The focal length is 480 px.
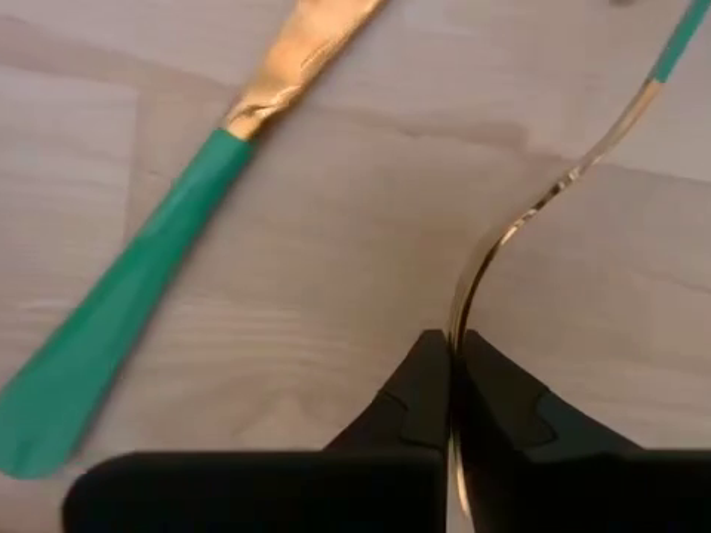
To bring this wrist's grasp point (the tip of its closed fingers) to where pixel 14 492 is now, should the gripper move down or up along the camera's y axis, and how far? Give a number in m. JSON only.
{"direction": "down", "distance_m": 0.036}

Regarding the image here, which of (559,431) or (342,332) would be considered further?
(342,332)

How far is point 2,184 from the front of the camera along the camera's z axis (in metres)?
0.115

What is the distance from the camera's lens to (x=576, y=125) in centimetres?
10.8

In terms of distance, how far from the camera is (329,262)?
0.115m

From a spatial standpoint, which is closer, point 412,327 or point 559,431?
point 559,431

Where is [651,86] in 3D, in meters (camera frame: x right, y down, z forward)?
(0.070, -0.043, 0.107)

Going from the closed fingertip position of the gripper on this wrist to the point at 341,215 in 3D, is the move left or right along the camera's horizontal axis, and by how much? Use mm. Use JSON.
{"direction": "left", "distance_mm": 23}

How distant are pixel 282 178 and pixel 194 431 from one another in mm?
67

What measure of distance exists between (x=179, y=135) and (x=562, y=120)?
0.289 ft

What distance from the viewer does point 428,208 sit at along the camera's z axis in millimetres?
112

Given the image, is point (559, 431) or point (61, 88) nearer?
point (559, 431)

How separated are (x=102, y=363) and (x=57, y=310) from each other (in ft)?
0.053

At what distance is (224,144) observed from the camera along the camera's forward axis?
0.111m

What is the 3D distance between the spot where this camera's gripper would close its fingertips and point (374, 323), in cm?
1.9

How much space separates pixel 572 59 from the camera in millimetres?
106

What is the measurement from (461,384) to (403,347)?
0.036 m

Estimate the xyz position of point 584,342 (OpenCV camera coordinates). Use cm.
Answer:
(5.8, 1.9, 11.7)

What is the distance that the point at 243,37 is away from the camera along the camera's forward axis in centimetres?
10.9

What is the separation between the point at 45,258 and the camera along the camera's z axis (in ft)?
0.384

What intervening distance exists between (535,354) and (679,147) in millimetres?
61

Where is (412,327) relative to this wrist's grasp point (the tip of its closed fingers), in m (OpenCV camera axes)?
(-0.006, -0.005, 0.009)

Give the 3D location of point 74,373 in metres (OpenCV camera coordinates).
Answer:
(-0.067, 0.026, 0.121)

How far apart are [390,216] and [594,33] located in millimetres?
63

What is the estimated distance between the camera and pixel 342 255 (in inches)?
4.49
